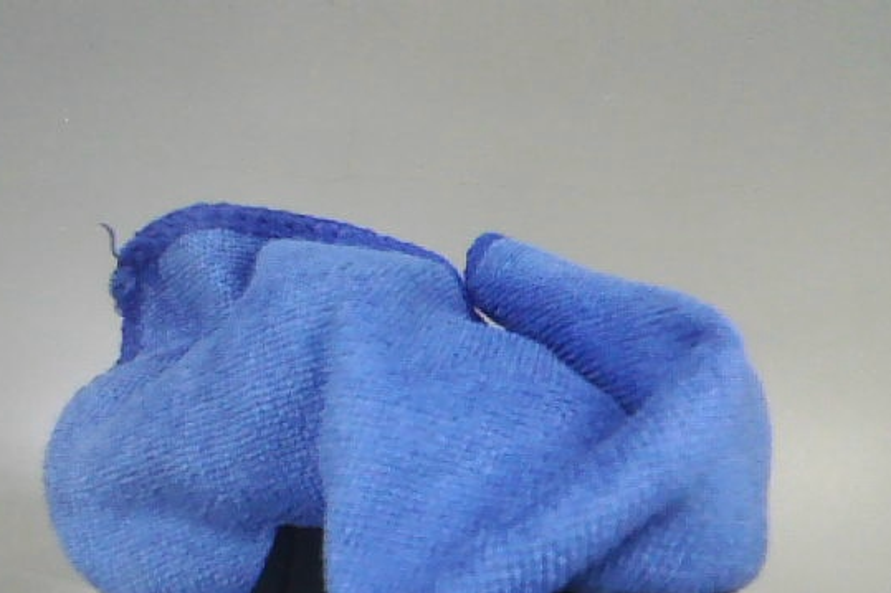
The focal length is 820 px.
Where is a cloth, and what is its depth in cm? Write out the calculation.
Pixel: (309, 375)
Endpoints: (51, 442), (764, 522)
Size in pixels = sqrt((764 - 51)**2 + (522 - 442)**2) = 717 px
Actual size ~ 10.7 cm
Depth = focal length * actual size / size in pixels = 820 * 10.7 / 717 = 12.2 cm
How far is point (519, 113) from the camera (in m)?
1.23
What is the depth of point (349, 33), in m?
1.28
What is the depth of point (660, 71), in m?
1.25
